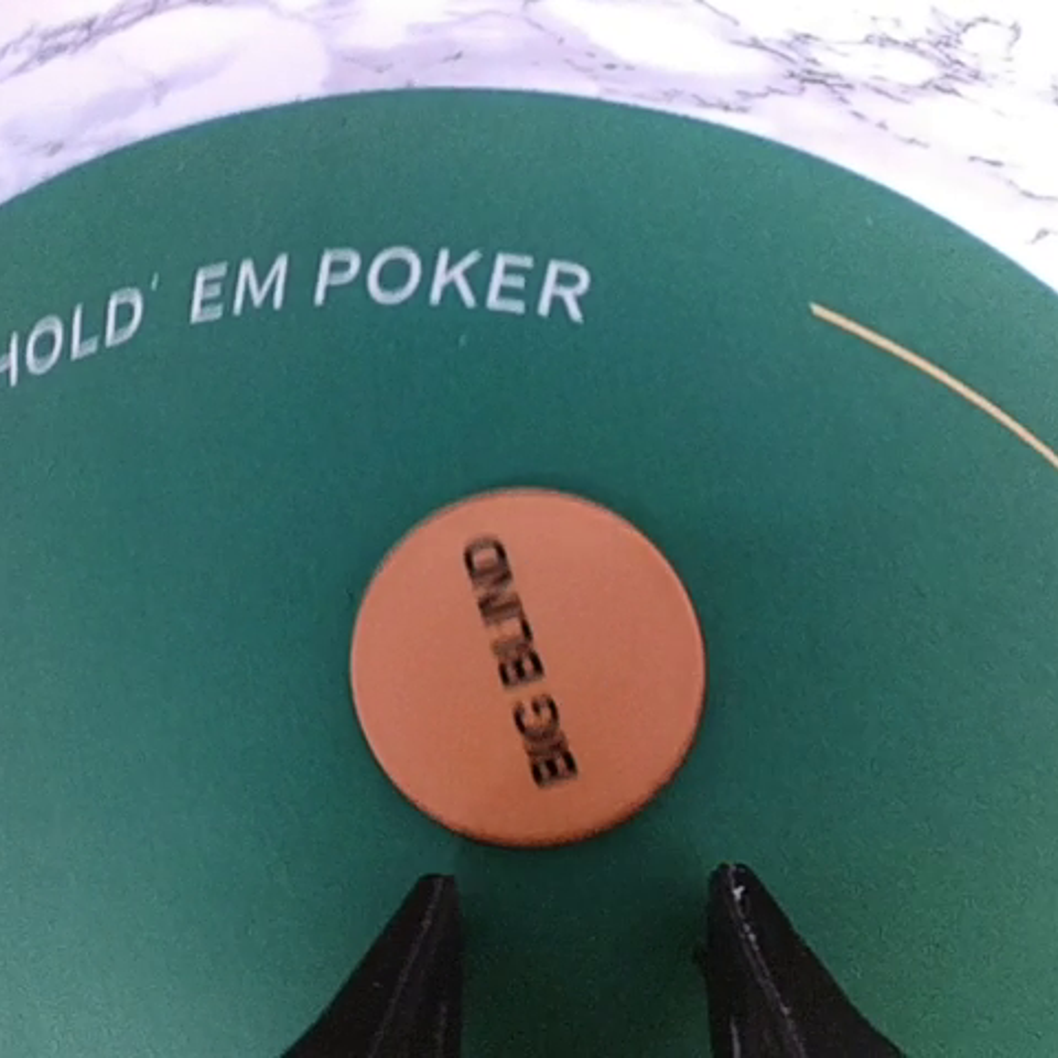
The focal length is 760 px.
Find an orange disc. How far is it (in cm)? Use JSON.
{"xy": [530, 640], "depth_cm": 10.3}
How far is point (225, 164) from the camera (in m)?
0.13
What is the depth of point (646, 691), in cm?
10.2
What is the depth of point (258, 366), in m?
0.12
